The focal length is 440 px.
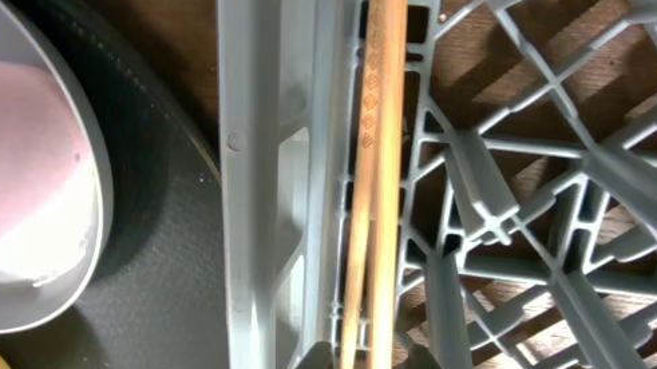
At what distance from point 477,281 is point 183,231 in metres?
0.14

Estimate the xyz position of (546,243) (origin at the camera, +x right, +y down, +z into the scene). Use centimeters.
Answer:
(9.1, 2.5, 17.4)

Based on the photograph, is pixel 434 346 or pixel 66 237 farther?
pixel 66 237

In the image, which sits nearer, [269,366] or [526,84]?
[269,366]

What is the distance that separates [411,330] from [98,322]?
0.569 feet

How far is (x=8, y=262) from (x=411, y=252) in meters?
0.21

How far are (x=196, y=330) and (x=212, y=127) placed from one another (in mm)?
113

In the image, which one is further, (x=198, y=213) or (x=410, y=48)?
(x=198, y=213)

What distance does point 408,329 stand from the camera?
21.2 cm

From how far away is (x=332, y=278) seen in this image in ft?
0.59

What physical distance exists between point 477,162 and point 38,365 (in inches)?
11.25

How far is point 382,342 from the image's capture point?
13.1 cm

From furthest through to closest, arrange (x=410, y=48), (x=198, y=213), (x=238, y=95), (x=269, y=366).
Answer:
(x=198, y=213), (x=410, y=48), (x=269, y=366), (x=238, y=95)

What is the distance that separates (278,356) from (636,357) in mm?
106

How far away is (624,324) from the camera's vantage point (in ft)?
0.57

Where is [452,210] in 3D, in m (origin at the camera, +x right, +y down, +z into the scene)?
(0.051, 0.011, 0.175)

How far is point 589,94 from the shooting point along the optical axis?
0.16m

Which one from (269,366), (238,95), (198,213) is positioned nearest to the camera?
(238,95)

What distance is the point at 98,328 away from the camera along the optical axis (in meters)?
0.25

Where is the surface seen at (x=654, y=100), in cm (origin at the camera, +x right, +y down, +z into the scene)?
(12.4, -3.2, 15.6)

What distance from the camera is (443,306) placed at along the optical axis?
14.5 centimetres

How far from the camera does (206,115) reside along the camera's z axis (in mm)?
197

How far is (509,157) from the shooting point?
17.1 cm
